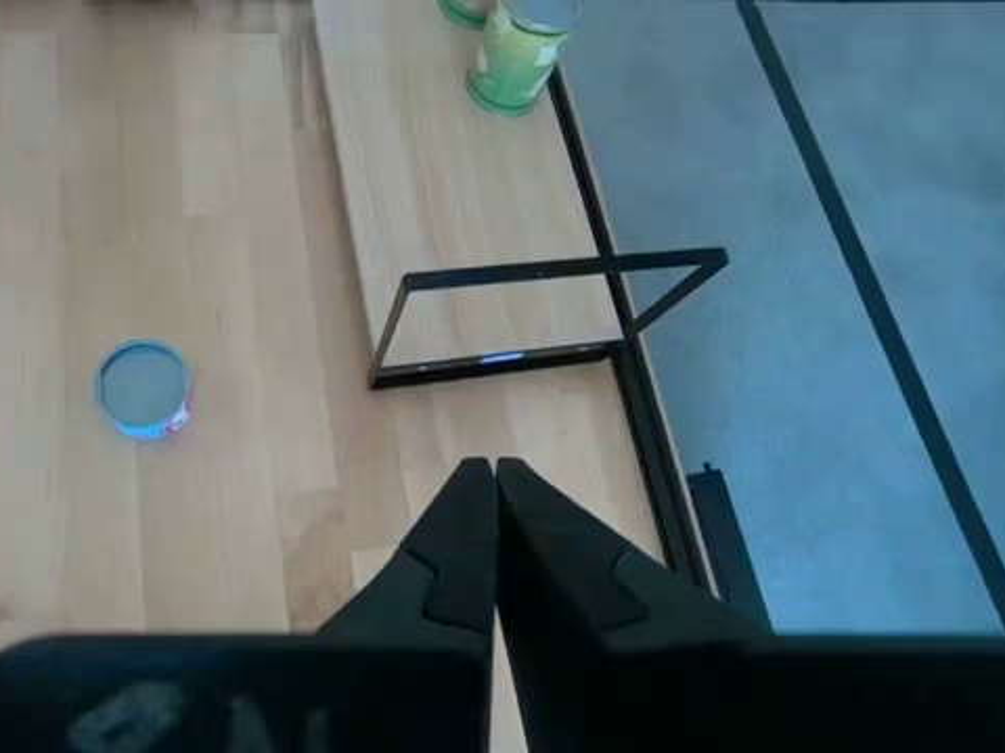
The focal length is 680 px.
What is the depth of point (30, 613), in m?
0.441
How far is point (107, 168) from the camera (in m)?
0.555
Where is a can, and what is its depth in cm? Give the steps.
Location: (493, 82)
Edges: (481, 36), (556, 64)
Size in the image = sqrt((556 - 481)^2 + (64 - 36)^2) = 80 px
Physical size: about 6.3 cm
Distance from the camera = focal length * physical size / size in the image = 680 * 6.3 / 80 = 53.5 cm
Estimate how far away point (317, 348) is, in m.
0.536
